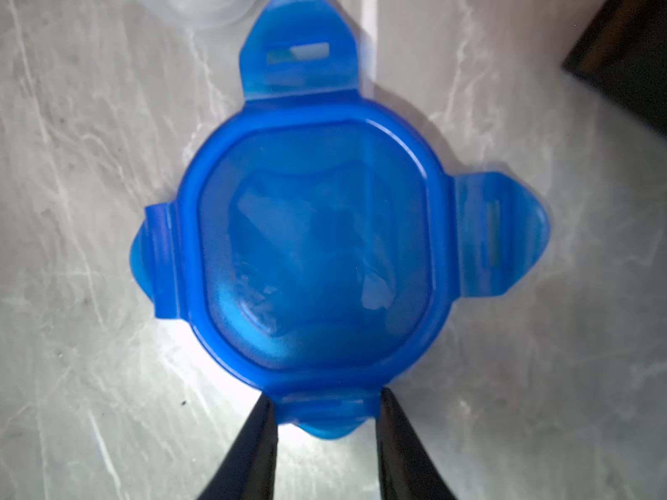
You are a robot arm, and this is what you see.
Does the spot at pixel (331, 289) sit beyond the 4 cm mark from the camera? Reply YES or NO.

YES

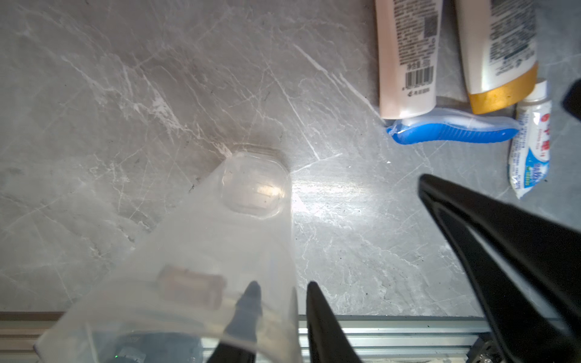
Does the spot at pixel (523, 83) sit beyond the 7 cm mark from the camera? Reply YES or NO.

YES

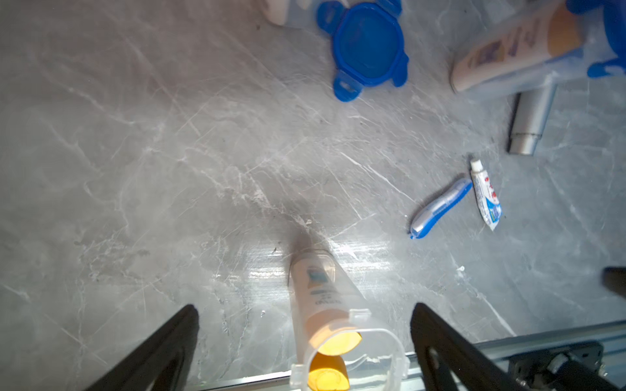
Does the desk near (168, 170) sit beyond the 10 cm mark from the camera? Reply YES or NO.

YES

